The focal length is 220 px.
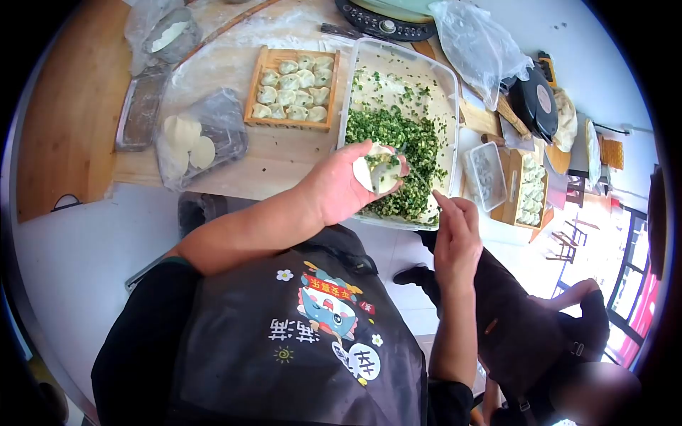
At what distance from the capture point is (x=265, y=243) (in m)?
0.257

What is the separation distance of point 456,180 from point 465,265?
0.316 meters

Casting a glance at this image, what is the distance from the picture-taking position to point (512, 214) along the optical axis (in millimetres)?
428

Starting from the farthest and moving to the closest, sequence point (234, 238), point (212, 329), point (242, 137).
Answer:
1. point (242, 137)
2. point (234, 238)
3. point (212, 329)

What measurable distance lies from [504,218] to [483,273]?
34.0cm

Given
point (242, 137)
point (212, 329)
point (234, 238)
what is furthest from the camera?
point (242, 137)

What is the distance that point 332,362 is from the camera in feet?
0.478

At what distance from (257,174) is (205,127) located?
7.06 inches

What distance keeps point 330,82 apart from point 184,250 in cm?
42.1

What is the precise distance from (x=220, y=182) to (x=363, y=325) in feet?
1.388

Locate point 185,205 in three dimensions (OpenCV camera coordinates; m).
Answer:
(-0.760, -0.094, 0.942)

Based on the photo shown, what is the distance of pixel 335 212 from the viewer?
0.878ft

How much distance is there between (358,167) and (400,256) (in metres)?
1.165

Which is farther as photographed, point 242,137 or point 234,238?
point 242,137

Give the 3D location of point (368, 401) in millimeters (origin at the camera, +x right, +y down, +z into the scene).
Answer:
(28, 137, 124)

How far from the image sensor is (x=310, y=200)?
0.255 m

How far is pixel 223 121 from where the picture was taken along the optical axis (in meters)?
0.402

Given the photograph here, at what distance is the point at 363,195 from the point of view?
305 mm

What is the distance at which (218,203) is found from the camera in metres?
1.005

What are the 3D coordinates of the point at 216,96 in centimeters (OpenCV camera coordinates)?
(-25.6, -28.3, 37.4)

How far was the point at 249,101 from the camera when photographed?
377 mm

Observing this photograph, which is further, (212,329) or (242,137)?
(242,137)
